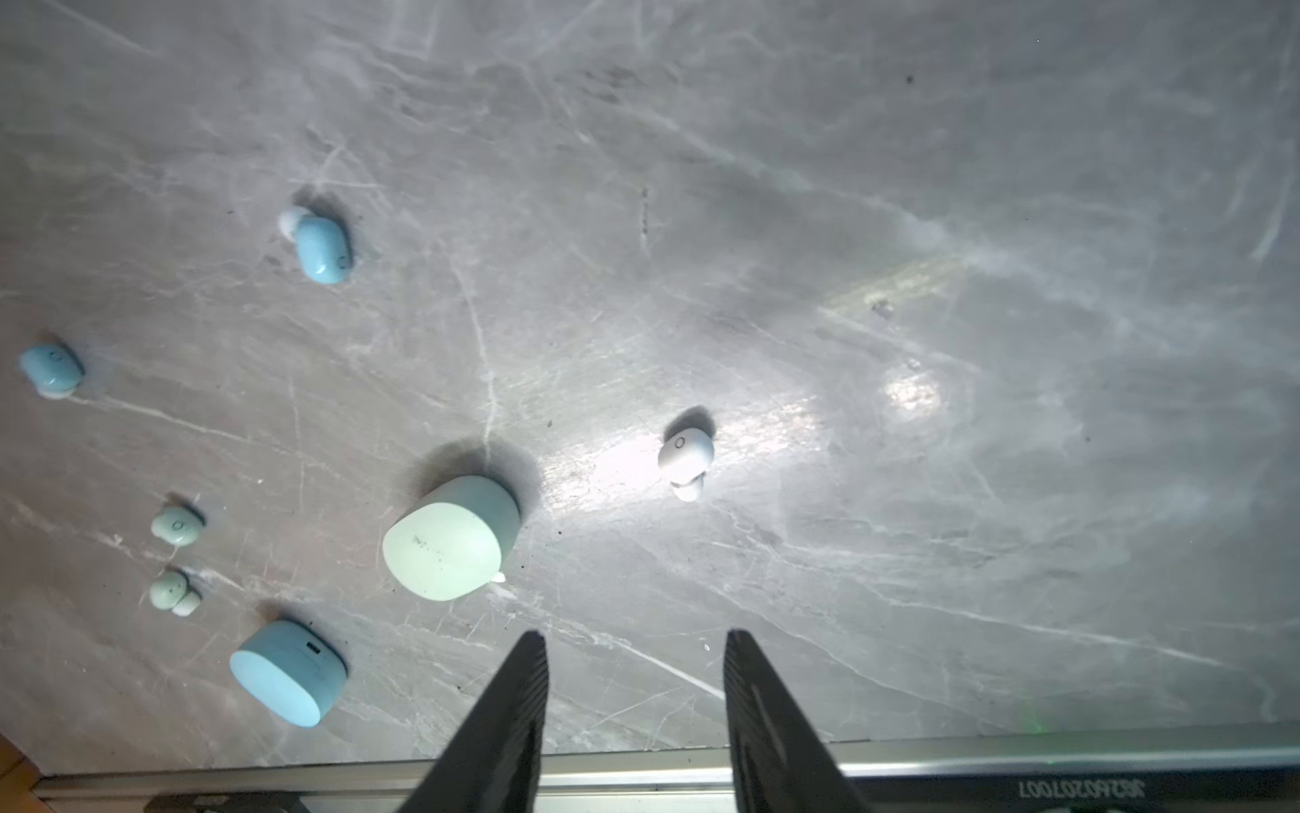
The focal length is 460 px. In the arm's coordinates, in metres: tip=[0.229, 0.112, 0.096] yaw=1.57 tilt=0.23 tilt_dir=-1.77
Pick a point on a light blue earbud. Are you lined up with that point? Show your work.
Light blue earbud: at (318, 235)
Where the gripper would land: (677, 453)
Error right in the picture ~ -0.126 m
Error up in the picture ~ 0.067 m
Picture right, in the arm's axes = (cos(yaw), sin(yaw)) = (cos(1.57), sin(1.57)) = (0.001, 1.000)
Picture up, in the arm's axes = (-sin(yaw), cos(yaw)) = (-1.000, 0.001)
Move = error right * picture right + error up * picture up = -0.126 * (0.001, 1.000) + 0.067 * (-1.000, 0.001) = (-0.067, -0.126) m
Target = tip + move = (0.229, 0.112) + (-0.067, -0.126) = (0.162, -0.014) m
Distance to move = sqrt((-0.067)**2 + (-0.126)**2) = 0.143 m
Lined up (within 0.02 m)? 0.143 >= 0.02, so no
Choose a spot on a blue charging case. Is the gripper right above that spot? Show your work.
Blue charging case: at (286, 667)
Where the gripper would land: (677, 453)
Error right in the picture ~ -0.208 m
Error up in the picture ~ -0.145 m
Picture right, in the arm's axes = (cos(yaw), sin(yaw)) = (cos(1.57), sin(1.57)) = (0.001, 1.000)
Picture up, in the arm's axes = (-sin(yaw), cos(yaw)) = (-1.000, 0.001)
Move = error right * picture right + error up * picture up = -0.208 * (0.001, 1.000) + (-0.145) * (-1.000, 0.001) = (0.145, -0.208) m
Target = tip + move = (0.229, 0.112) + (0.145, -0.208) = (0.374, -0.096) m
Distance to move = sqrt(0.145**2 + (-0.208)**2) = 0.254 m
Lined up (within 0.02 m)? 0.254 >= 0.02, so no
